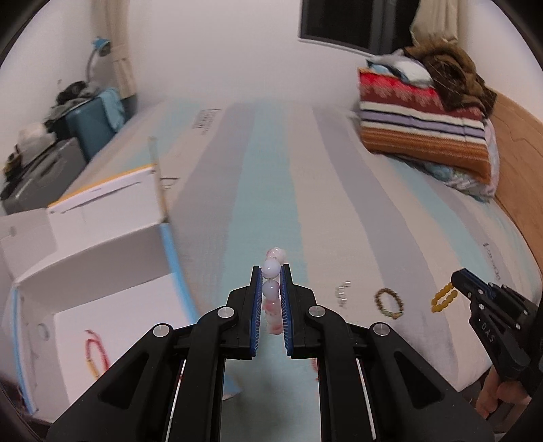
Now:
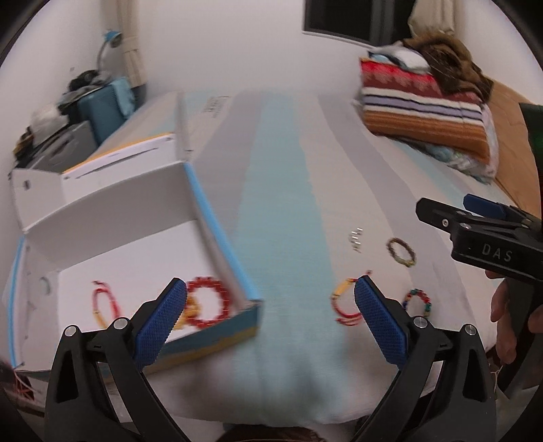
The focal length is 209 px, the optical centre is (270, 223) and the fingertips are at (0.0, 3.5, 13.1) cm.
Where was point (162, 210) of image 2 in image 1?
[144, 265]
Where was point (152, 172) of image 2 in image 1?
[131, 234]
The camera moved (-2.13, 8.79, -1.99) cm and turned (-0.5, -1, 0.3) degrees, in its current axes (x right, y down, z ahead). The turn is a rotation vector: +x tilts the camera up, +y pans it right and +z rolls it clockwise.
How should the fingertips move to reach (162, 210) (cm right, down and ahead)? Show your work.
Match in image 1: (144, 265)
Lens distortion: too large to triangulate
Depth by eye ≈ 31.1 cm
Right of the camera ≈ -17.7 cm
Down from the camera ≈ -2.0 cm
Offset = (right, down, depth) - fingertips = (-17.7, -2.0, 31.1) - (0.0, 3.5, 13.1) = (-17.7, -5.5, 18.0) cm
If I closed now, would that point be between the fingertips? no
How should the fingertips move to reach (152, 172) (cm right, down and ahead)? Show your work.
Match in image 1: (131, 234)
Lens distortion: too large to triangulate
Depth by eye ≈ 26.1 cm
Right of the camera ≈ -17.0 cm
Down from the camera ≈ -7.3 cm
Offset = (right, down, depth) - fingertips = (-17.0, -7.3, 26.1) - (0.0, 3.5, 13.1) = (-17.0, -10.8, 13.0) cm
If I closed now, would that point be between the fingertips? no
